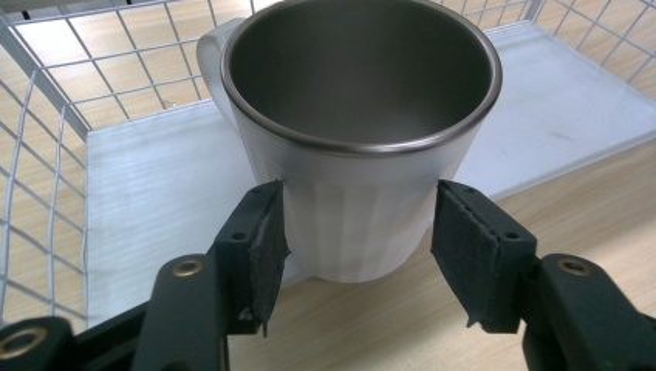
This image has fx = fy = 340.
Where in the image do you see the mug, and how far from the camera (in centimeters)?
(356, 192), 9 cm
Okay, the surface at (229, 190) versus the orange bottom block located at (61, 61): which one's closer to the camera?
no orange bottom block in this image
